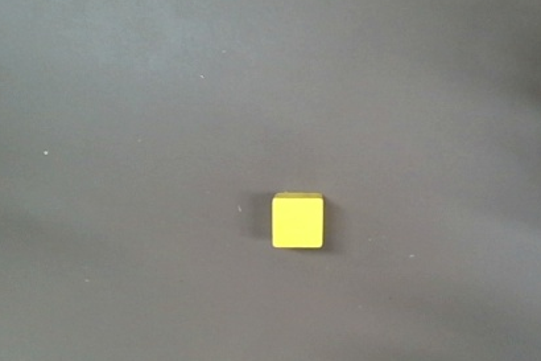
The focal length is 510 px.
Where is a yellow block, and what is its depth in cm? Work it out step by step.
Location: (297, 210)
Endpoints: (298, 193), (298, 247)
Apparent size = 247 − 193 = 54 px
True size ≈ 5.4 cm
Distance = focal length × true size / apparent size = 510 × 5.4 / 54 = 51.0 cm
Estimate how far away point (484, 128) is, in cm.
53.2
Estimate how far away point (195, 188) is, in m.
0.55
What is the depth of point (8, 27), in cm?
53.3
